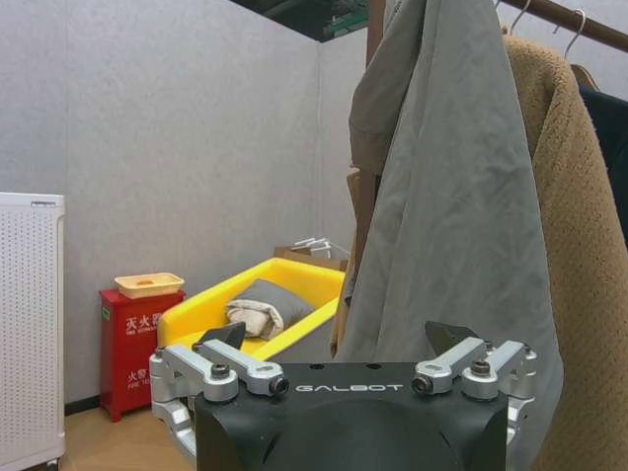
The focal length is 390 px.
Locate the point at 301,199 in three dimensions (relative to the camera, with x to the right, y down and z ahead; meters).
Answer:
(-0.081, -0.239, 2.635)

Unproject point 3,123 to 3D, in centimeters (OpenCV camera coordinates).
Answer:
(-125.9, -45.3, 157.7)

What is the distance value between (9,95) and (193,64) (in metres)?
0.833

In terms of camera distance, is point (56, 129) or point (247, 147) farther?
point (247, 147)

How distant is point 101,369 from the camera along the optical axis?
1.859 metres

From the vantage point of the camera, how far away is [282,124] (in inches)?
97.55

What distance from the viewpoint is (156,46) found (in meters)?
1.913

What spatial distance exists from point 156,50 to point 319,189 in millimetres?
1250

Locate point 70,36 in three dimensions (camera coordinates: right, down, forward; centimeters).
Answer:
(-104.5, -85.7, 167.2)

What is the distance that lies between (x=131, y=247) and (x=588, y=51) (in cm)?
222.8

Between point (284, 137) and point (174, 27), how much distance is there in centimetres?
86.2

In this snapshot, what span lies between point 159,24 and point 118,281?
1.267 metres

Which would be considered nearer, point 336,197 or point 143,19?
point 143,19

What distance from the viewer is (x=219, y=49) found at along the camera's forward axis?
83.91 inches

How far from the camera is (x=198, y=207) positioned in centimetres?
216.1

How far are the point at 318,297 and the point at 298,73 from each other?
1.492 meters

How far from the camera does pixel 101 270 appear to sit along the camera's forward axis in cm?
185.1

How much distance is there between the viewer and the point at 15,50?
1.549 meters

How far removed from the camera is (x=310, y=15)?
4.829m

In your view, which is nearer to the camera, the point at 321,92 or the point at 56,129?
the point at 56,129

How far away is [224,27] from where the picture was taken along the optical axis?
2131 millimetres
